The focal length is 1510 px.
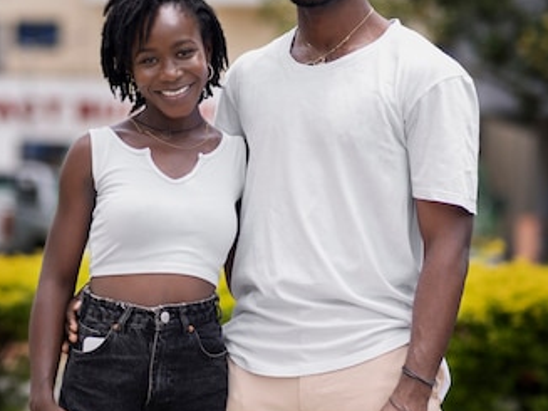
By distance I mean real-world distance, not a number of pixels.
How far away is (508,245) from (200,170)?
26.5m

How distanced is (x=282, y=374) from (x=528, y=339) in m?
4.01

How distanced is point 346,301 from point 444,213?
29 cm

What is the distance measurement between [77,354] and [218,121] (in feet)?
2.26

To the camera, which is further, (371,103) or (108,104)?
(108,104)

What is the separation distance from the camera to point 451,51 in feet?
75.6

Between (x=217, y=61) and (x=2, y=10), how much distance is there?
29.3 meters

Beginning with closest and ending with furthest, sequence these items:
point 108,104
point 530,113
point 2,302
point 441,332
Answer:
point 441,332 < point 2,302 < point 530,113 < point 108,104

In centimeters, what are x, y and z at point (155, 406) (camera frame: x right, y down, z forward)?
(-27, 45, 339)

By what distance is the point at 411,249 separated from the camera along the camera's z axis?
3.42 metres

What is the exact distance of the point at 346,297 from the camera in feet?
11.0

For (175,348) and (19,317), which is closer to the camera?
(175,348)

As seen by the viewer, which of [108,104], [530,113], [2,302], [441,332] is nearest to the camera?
[441,332]

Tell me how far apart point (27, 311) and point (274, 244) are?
4444mm

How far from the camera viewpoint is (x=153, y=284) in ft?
11.2

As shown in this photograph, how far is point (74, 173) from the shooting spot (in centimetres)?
347

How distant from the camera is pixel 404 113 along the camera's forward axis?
3340 mm

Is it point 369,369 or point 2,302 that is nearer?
point 369,369

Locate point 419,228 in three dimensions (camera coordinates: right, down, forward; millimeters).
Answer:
(325, 52, 3371)

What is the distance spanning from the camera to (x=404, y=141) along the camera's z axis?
11.0 feet

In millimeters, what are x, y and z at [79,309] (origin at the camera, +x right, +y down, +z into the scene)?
(-448, 240, 3463)

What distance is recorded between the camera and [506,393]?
23.9ft

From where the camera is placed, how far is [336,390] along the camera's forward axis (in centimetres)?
335
